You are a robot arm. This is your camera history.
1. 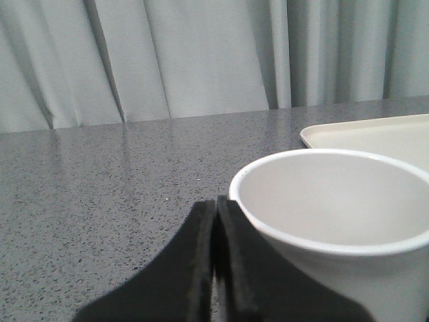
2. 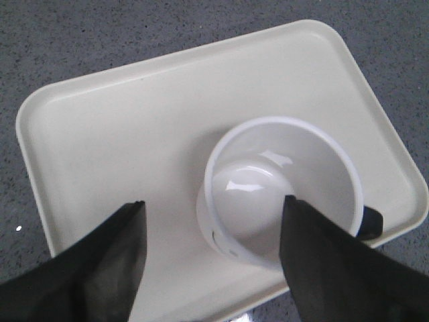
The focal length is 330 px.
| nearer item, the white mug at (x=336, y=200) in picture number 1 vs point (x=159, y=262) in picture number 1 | point (x=159, y=262) in picture number 1 |
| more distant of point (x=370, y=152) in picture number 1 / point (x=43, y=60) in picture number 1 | point (x=43, y=60) in picture number 1 |
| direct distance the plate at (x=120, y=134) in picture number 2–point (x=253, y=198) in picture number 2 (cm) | 12.2 |
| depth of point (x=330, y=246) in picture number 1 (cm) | 11.4 |
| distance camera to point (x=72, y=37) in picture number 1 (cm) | 55.6 |
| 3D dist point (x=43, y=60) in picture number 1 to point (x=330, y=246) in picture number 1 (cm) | 59.3 |
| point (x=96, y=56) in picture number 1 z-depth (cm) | 57.3 |
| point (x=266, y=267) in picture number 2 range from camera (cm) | 17.7 |
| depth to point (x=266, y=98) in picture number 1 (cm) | 61.8 |
